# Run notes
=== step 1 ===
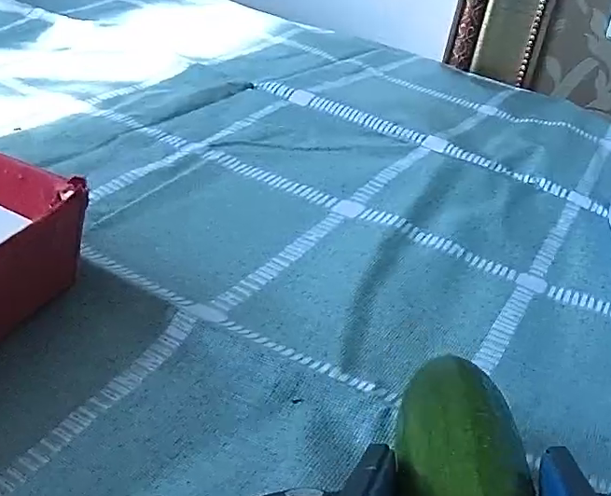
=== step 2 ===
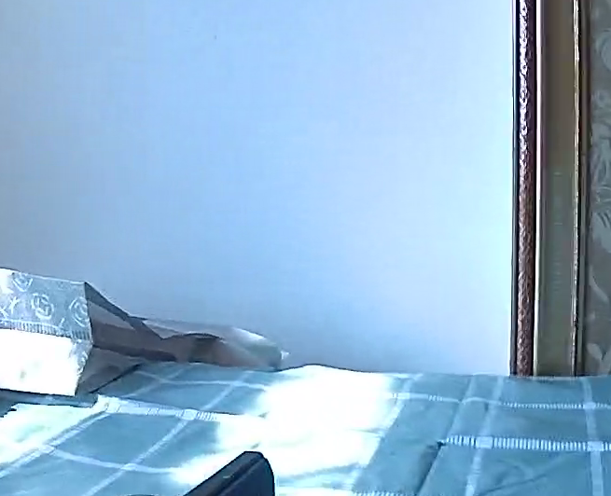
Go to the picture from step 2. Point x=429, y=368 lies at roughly 80.7 centimetres from the camera.
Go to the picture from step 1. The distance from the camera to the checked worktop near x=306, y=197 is 32.5 centimetres.
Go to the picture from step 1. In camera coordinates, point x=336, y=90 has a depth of 45.5 centimetres.
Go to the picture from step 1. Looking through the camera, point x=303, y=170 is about 34.9 centimetres away.
